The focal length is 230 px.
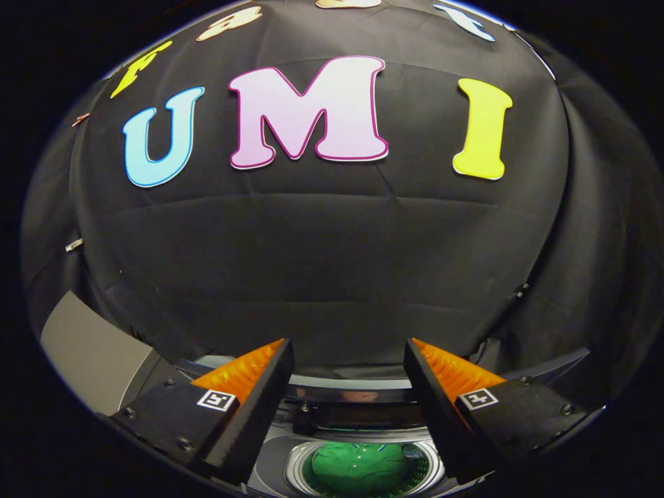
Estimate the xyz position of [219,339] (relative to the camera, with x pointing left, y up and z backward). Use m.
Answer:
(0.468, -0.410, -0.774)

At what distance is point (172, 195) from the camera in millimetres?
511

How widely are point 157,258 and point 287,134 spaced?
62.3cm

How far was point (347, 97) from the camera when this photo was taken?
14.92 inches

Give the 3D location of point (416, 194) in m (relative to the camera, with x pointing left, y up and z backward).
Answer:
(-0.192, 0.146, -0.483)

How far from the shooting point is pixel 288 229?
55.1 centimetres

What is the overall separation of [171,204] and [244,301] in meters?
0.41

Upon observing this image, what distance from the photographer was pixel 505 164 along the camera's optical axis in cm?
41.5

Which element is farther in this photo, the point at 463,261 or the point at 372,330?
the point at 372,330

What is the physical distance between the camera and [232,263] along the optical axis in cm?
60.8

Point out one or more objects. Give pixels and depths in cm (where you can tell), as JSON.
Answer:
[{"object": "grey box", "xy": [90, 355]}, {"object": "black cloth wall", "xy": [346, 263], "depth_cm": 58.5}, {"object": "washing machine", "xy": [280, 476]}]

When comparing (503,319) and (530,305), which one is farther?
(503,319)

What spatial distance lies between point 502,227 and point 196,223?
0.85m

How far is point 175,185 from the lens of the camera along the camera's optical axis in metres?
0.50

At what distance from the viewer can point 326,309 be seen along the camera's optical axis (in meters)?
0.66

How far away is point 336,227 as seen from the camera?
1.768 ft

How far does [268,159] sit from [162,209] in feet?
1.26

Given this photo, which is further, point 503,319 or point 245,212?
point 503,319
